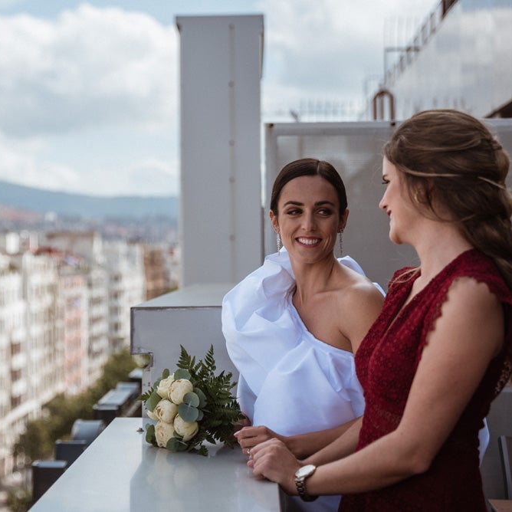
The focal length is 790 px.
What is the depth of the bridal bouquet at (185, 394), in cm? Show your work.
Endpoints: (181, 346), (181, 452)
Actual span ≈ 29.2 cm
Span in the image = 452 - 346 = 106 px
Distance = focal length · actual span / span in the image = 790 · 29.2 / 106 = 217.6 cm
